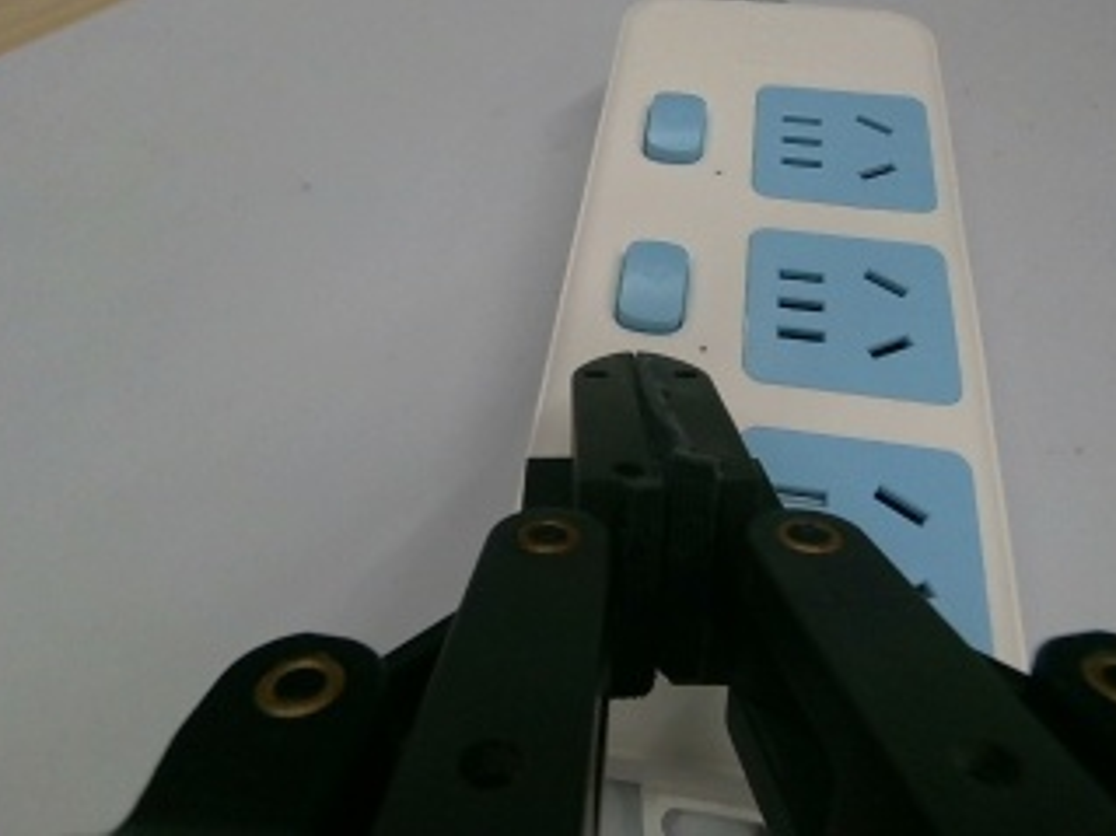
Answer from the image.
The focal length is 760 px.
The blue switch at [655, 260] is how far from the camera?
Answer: 5 in
